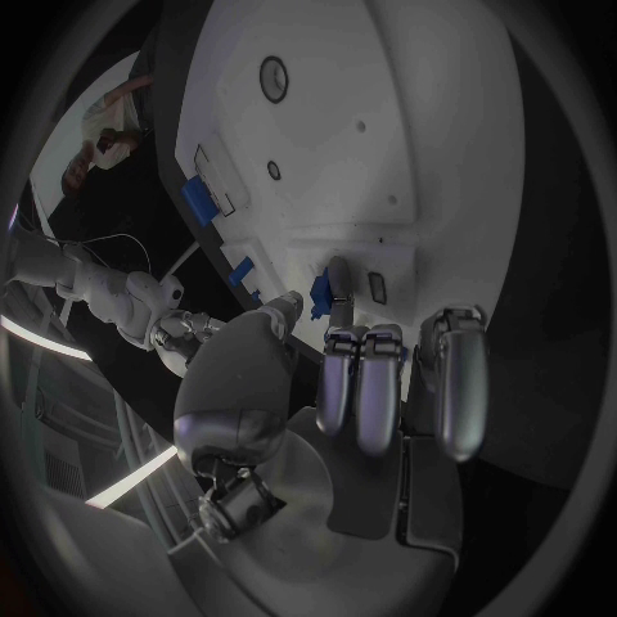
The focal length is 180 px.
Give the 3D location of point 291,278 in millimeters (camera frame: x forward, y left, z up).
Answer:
(213, 25, 30)

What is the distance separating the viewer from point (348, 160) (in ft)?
0.24

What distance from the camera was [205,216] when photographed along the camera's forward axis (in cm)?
21.4

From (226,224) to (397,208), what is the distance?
25.4 cm

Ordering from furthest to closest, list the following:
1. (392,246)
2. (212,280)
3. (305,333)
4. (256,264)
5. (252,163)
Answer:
(212,280), (305,333), (256,264), (252,163), (392,246)

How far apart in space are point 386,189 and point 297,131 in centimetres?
5.5

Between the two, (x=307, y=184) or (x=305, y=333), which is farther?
(x=305, y=333)

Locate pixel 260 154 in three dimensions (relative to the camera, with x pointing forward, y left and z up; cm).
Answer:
(10.5, 3.7, 9.0)

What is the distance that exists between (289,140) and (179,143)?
24.0cm

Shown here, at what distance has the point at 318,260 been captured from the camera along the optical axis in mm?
143

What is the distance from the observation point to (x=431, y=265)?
86 mm

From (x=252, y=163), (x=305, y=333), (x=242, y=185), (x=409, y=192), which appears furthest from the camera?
(x=305, y=333)

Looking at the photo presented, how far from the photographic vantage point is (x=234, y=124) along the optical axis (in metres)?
0.10

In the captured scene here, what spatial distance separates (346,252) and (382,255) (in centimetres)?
2.7

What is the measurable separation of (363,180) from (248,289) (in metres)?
0.31

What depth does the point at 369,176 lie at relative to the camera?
0.238ft

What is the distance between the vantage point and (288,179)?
0.11 metres

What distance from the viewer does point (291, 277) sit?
21.2 cm

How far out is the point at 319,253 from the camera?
0.14 metres

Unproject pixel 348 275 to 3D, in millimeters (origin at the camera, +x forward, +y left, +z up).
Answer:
(124, -27, 19)

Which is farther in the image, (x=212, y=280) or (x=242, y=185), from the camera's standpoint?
(x=212, y=280)

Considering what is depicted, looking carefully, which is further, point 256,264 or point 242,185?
point 256,264

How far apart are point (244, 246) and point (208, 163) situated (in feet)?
0.33
